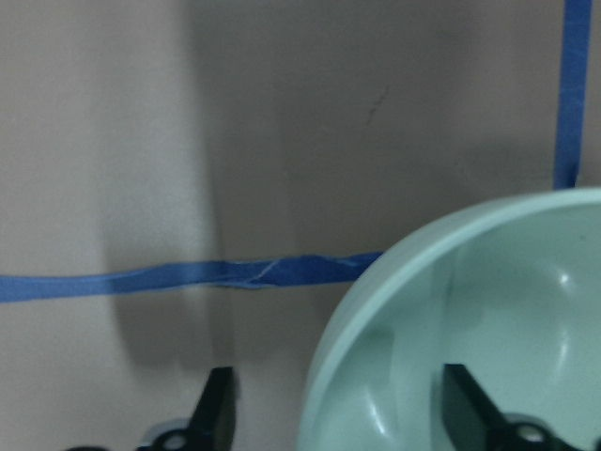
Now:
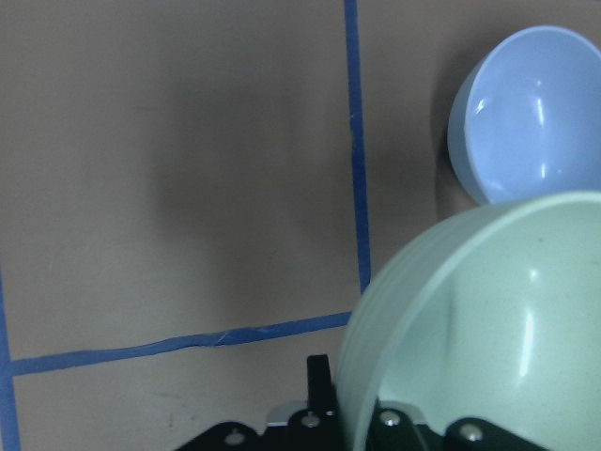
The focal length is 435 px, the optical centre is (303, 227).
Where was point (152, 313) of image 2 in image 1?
[126, 211]
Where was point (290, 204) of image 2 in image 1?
out of view
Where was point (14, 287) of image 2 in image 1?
out of view
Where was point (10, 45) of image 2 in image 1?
out of view
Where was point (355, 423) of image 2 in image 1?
on the gripper
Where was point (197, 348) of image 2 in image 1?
[216, 287]
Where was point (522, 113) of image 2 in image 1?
out of view
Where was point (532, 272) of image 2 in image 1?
out of view
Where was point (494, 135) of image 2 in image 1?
out of view
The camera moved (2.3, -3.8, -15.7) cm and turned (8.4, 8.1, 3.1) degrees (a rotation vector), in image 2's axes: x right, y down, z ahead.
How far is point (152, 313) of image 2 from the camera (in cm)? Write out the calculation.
Match in image 1: (126, 211)
Lens distortion: small
With the camera's turn undone = (126, 211) rotated by (-8.4, -8.1, -3.1) degrees = (49, 288)
Parallax in x = 49 - 152 = -103 px
Pixels from centre = 49 - 303 = -254 px
Depth = (focal length × move right - pixels from centre × move ahead) / parallax = (435 × 2.3 - (-254) × (-15.7)) / (-103) = (1000.5 - 3987.8) / (-103) = -2987.3 / (-103) = 29.0 cm
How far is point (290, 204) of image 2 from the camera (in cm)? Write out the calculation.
Match in image 1: out of view, so can't triangulate
Depth by eye ≈ 30.6 cm
